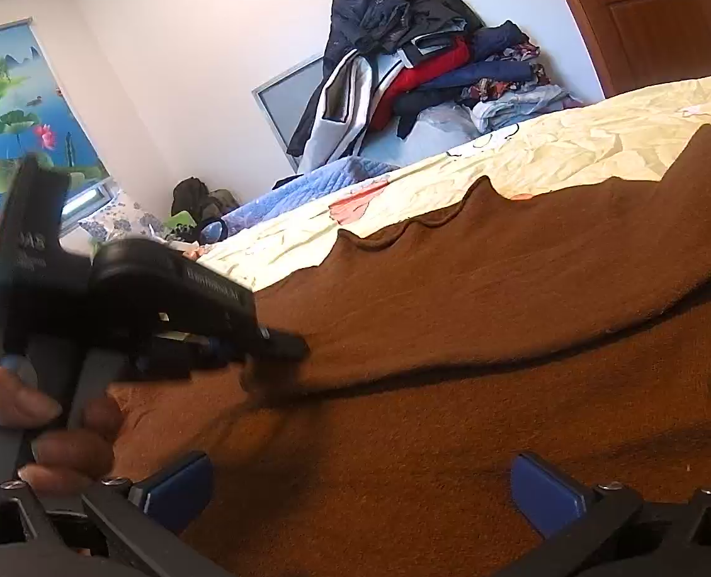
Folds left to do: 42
Query: What is the Euclidean distance between pixel (352,478) and pixel (230,85)? I need it in meters. No need to be exact.
Result: 3.0 meters
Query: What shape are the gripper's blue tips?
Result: They are roughly rectangular blocks.
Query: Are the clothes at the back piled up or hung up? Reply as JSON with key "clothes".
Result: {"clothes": "piled up"}
Query: how far is the garment seen at (496,416) from pixel (405,125) in real life
I need it in meters. No need to be exact.
Result: 2.0 meters
Query: If I'm looking through this camera, how far away is pixel (74,95)? I need it in meters. No need to be exact.
Result: 2.6 meters
Query: What depth would a depth sensor at the camera report for pixel (343,174)? I need it in meters. No need to be exact.
Result: 1.0 meters
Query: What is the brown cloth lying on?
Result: a yellow patterned bed sheet
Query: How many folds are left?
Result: 42 folds
